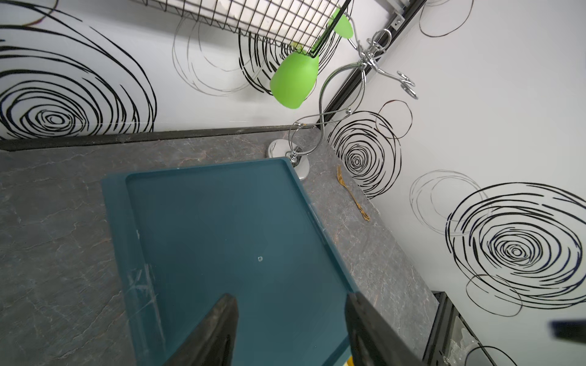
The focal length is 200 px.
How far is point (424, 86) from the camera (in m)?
0.62
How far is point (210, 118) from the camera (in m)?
0.53
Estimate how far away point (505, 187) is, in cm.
54.3
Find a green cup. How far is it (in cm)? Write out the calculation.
Pixel: (294, 79)
Endpoints: (279, 66), (312, 88)
Apparent size = sqrt((312 - 279)**2 + (88 - 66)**2) = 40 px
Physical size ~ 7.7 cm
Distance = focal length * physical size / apparent size = 200 * 7.7 / 40 = 38.5 cm
